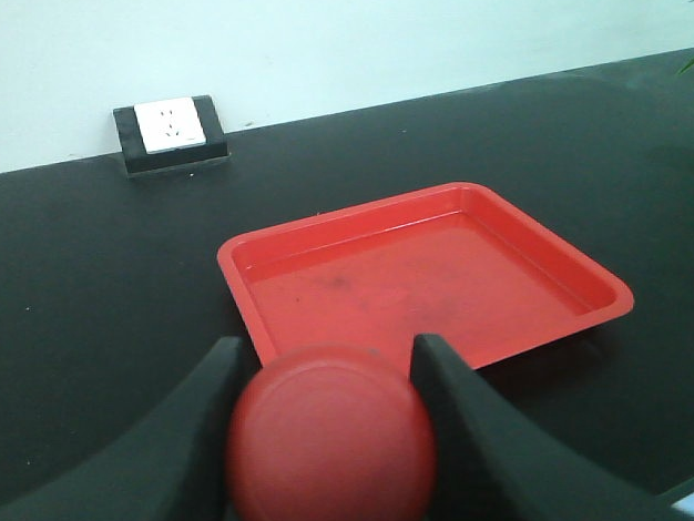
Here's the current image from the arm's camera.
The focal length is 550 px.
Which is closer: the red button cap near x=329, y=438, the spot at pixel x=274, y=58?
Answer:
red button cap near x=329, y=438
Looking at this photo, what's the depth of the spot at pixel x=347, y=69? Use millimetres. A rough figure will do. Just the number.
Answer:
927
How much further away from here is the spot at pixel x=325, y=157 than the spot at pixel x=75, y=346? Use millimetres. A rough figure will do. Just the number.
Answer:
312
